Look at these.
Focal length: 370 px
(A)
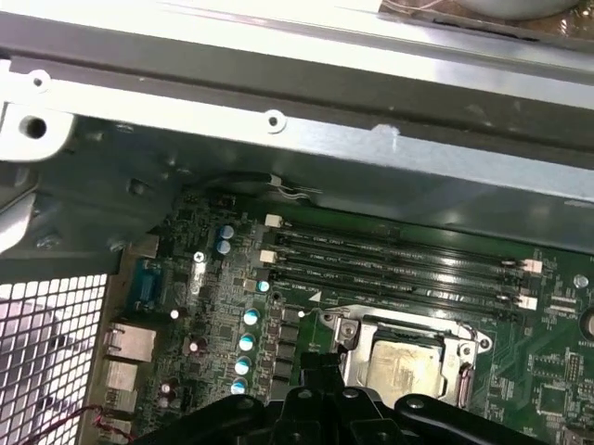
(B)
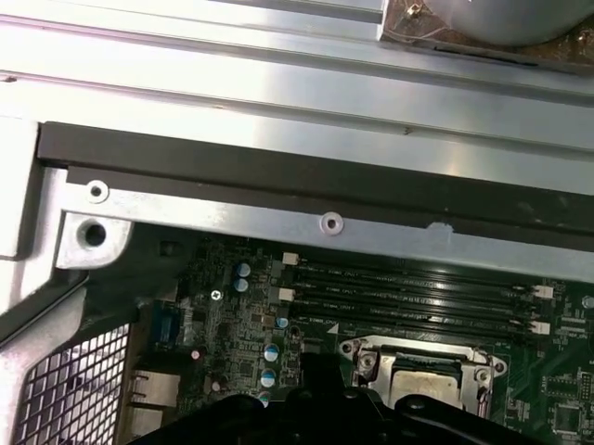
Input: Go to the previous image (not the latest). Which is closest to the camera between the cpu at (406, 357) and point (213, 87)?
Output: point (213, 87)
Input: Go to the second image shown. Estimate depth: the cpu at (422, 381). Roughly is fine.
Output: around 0.21 metres
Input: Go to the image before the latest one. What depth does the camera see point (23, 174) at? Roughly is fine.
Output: around 0.09 metres
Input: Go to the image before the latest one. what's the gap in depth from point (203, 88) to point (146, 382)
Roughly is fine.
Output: around 0.13 metres
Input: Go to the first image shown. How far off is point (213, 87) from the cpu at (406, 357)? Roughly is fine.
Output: around 0.19 metres
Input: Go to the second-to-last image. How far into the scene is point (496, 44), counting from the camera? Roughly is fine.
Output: around 0.25 metres
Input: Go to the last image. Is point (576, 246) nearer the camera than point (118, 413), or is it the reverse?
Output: point (576, 246)
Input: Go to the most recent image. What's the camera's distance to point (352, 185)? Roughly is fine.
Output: around 0.08 metres
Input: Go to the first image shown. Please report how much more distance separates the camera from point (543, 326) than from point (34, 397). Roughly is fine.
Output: around 0.07 metres
